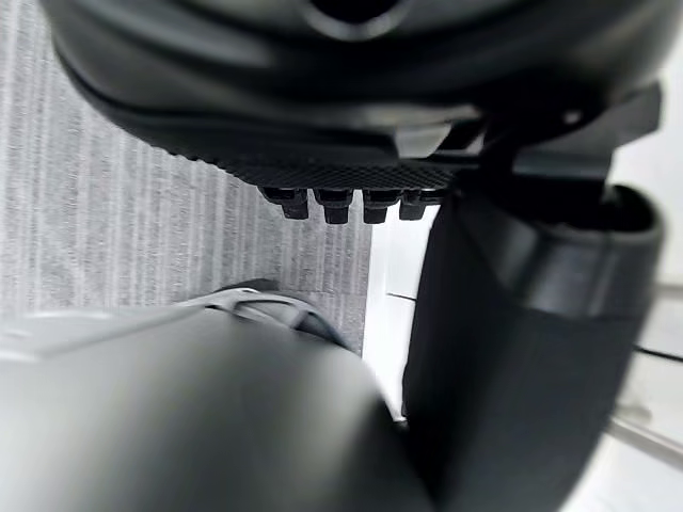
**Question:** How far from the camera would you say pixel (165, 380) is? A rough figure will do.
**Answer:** roughly 88 mm

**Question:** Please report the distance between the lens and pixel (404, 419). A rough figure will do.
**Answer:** roughly 77 mm

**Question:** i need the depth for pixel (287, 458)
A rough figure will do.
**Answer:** roughly 67 mm

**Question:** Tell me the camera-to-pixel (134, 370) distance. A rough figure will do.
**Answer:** roughly 88 mm

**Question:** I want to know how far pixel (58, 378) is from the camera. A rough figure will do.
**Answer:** roughly 79 mm

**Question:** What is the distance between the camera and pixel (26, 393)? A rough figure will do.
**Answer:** roughly 76 mm

